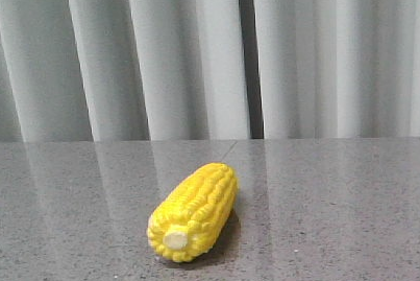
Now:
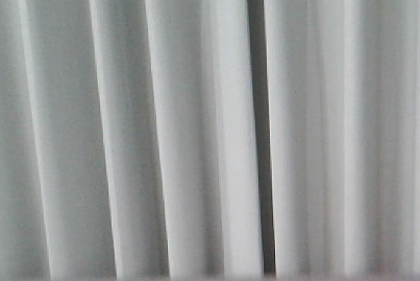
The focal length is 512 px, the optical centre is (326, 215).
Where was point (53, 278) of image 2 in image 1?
[25, 142]
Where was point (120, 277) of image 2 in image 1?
[97, 141]
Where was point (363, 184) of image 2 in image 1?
[357, 32]
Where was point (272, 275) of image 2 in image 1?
[260, 138]
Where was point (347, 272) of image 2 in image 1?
[340, 135]
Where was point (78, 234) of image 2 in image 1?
[47, 93]
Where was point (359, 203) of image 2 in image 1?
[353, 54]
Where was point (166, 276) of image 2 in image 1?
[146, 140]
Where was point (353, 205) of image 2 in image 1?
[347, 57]
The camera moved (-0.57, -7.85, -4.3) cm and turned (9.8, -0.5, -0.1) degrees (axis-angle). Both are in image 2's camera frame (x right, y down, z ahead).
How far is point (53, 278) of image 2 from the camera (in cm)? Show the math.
In image 1: (25, 142)
Lens distortion: too large to triangulate
Depth ≈ 83.8 cm
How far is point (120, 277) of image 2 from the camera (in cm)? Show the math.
In image 1: (97, 141)
Lens distortion: small
Without the rotation = (97, 141) rotated by (-9.8, 0.5, 0.1) degrees = (105, 229)
Shift in y = 229 − 277 = -48 px
Pixels from centre = 229 − 215 = 14 px
Depth = (focal length × move down − pixels from centre × move ahead) / shift = (512 × (-7.85) − 14 × (-4.3)) / (-48) = (-4019.2 − (-60.2)) / (-48) = -3959 / (-48) = 82.5 cm
